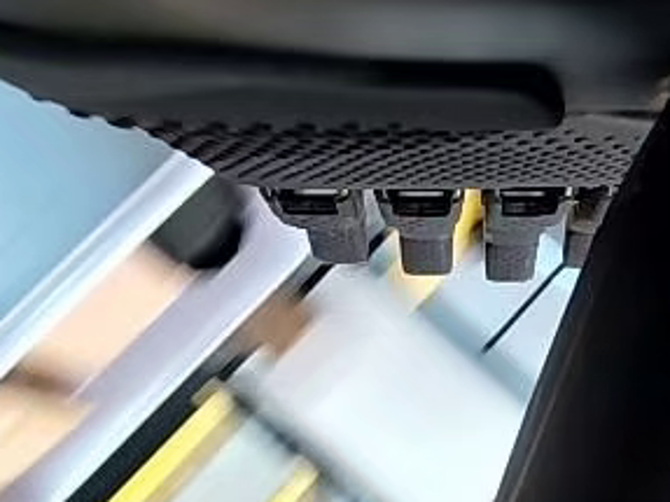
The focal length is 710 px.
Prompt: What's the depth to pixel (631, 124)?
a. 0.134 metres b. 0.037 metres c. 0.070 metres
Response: c

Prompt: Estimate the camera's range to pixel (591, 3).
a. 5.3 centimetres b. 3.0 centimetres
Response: a

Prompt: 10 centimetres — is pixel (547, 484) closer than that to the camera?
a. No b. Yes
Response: b

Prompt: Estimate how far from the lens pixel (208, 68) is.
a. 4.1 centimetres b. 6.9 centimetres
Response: b

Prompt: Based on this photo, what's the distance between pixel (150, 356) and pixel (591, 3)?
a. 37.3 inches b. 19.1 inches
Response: a

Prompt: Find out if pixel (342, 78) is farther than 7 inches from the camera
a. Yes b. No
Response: b

